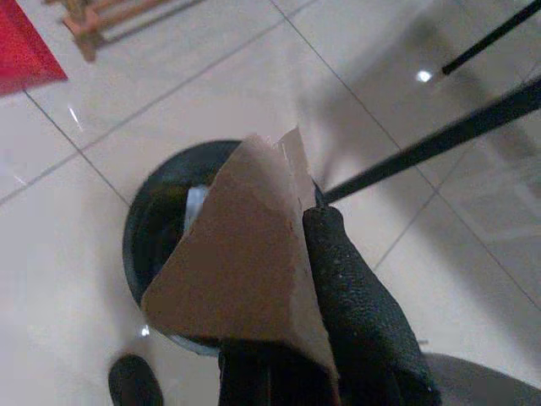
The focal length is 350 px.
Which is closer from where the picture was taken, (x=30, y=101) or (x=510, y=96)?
(x=510, y=96)

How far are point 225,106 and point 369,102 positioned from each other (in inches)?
13.38

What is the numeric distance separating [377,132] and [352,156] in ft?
0.318

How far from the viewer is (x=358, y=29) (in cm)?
82.7

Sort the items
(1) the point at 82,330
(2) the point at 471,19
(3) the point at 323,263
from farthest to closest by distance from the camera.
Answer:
(2) the point at 471,19, (1) the point at 82,330, (3) the point at 323,263

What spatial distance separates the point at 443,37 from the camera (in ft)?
2.953

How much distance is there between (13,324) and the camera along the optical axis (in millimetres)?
511

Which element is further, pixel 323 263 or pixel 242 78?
pixel 242 78

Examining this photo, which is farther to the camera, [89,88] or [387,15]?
[387,15]

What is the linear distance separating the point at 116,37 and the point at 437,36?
0.776m

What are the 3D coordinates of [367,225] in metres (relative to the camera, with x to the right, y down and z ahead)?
(0.196, 0.046, 0.717)

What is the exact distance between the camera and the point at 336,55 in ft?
2.598

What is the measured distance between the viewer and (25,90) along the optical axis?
57.8 cm

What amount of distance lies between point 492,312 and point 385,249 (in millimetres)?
321

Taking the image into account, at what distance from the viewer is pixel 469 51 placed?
0.857 m

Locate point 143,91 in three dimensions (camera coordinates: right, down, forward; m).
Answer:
(-0.239, -0.206, 0.636)

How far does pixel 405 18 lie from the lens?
0.876m

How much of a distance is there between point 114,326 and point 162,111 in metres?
0.381

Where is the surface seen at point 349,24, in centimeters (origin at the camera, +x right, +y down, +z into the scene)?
(18.3, -42.9, 82.1)

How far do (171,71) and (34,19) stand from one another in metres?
0.236

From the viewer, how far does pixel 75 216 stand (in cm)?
56.8

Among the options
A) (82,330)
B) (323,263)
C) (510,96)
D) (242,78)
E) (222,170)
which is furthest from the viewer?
(242,78)

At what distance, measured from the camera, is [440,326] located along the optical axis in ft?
2.409
